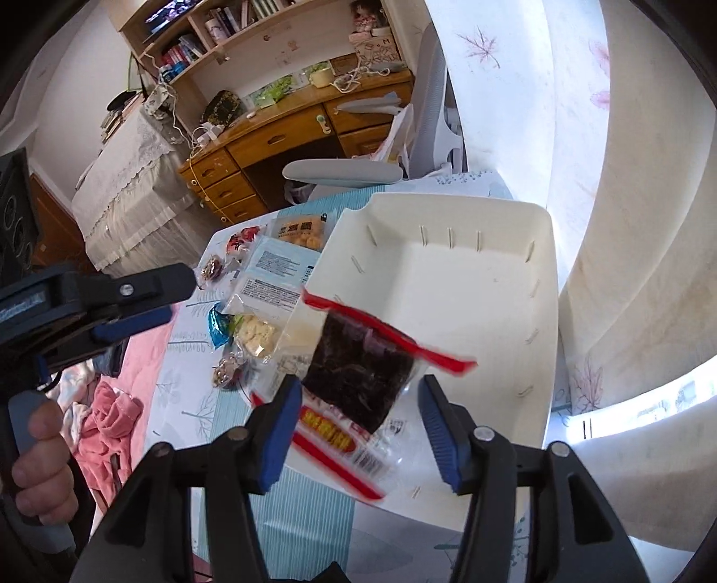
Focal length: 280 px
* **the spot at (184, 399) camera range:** 38 centimetres
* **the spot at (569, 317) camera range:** 21 centimetres
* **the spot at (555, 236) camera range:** 24 centimetres
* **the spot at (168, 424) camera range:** 37 centimetres
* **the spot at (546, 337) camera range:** 20 centimetres
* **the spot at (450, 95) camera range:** 38 centimetres
